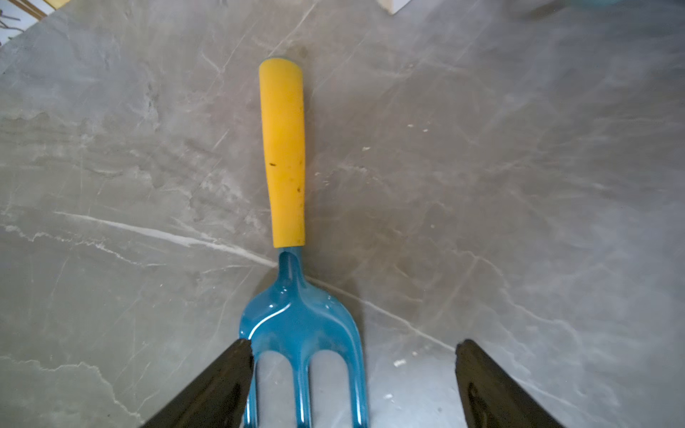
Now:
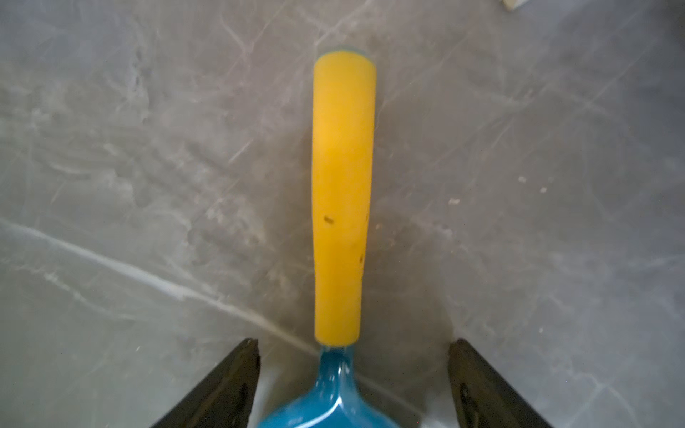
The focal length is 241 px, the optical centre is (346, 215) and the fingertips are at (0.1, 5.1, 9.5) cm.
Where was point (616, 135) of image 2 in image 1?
[470, 85]
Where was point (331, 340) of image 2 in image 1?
[284, 244]
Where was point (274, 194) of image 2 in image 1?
[245, 164]
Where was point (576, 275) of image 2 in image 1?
[453, 184]
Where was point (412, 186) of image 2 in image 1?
[337, 142]
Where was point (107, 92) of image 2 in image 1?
[130, 115]
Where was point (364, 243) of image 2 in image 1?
[301, 179]
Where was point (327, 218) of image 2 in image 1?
[271, 163]
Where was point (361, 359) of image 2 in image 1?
[312, 266]
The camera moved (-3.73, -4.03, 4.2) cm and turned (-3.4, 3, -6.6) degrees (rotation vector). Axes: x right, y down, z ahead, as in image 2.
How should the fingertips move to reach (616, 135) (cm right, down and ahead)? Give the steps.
In image 1: (470, 85)
Lens distortion: small
Without the rotation = (470, 85) rotated by (3.4, -3, 6.6) degrees = (473, 85)
Parallax in x = 473 − 616 = -143 px
Pixels from centre = 473 − 346 = 127 px
Depth = (focal length × move right − pixels from centre × move ahead) ÷ parallax = (241 × (-3.73) − 127 × 4.2) ÷ (-143) = (-898.93 − 533.4) ÷ (-143) = -1432.33 ÷ (-143) = 10.0 cm
Right of the camera ≈ 11.2 cm
Down from the camera ≈ -3.1 cm
Offset = (right, down, depth) − fingertips = (11.2, -3.1, 10.0) − (0.1, 5.1, 9.5) = (11.1, -8.2, 0.5) cm
Between the fingers? no
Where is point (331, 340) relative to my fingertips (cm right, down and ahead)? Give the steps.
In image 1: (284, 244)
Lens distortion: small
Without the rotation = (284, 244) rotated by (3.4, -3, 6.6) degrees = (269, 222)
Parallax in y = 222 − 340 = -118 px
Pixels from centre = 222 − 215 = 7 px
Depth = (focal length × move down − pixels from centre × move ahead) ÷ parallax = (241 × (-4.03) − 7 × 4.2) ÷ (-118) = (-971.23 − 29.4) ÷ (-118) = -1000.63 ÷ (-118) = 8.5 cm
Right of the camera ≈ -0.5 cm
Down from the camera ≈ 4.1 cm
Offset = (right, down, depth) − fingertips = (-0.5, 4.1, 8.5) − (0.1, 5.1, 9.5) = (-0.6, -1.0, -1.0) cm
Between the fingers? maybe
